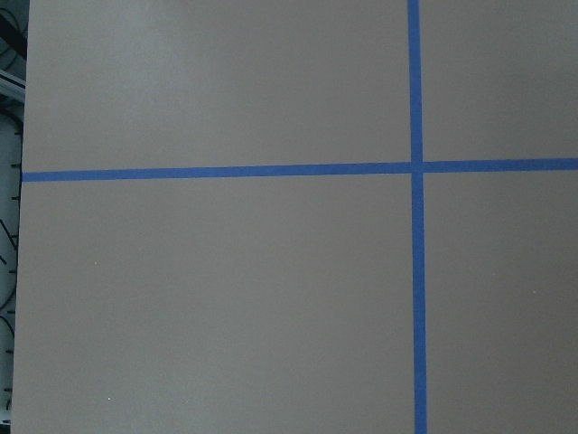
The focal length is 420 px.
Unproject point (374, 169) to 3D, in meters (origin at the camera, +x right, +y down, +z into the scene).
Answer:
(0.074, -0.044, 0.367)

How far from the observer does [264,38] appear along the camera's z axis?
15.39 inches

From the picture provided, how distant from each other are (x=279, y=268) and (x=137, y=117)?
0.658 ft

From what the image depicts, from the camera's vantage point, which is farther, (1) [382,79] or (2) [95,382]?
(2) [95,382]

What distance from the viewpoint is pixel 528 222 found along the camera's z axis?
1.124 ft

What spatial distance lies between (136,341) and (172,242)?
0.098 metres

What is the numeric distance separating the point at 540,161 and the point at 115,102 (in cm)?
38.9

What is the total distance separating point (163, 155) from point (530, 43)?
33.7 centimetres

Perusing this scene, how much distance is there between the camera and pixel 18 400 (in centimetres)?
40.9

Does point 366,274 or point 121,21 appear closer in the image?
point 366,274

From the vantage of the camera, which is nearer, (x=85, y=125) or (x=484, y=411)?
(x=484, y=411)

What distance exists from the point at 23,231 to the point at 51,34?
0.204m

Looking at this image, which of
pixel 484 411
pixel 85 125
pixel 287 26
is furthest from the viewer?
pixel 85 125

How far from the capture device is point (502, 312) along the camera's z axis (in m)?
0.342

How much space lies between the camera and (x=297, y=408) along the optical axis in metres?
0.364

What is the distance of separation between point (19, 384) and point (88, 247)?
6.02 inches

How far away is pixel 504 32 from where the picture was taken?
355mm

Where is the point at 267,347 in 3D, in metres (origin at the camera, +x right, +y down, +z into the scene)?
(-0.019, 0.113, 0.372)

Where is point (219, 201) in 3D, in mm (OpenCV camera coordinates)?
(-65, -17, 388)

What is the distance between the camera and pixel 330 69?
1.241ft

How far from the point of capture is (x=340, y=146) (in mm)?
372

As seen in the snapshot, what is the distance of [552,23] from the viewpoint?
349 millimetres

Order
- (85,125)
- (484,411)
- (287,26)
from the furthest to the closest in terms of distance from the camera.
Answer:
1. (85,125)
2. (287,26)
3. (484,411)
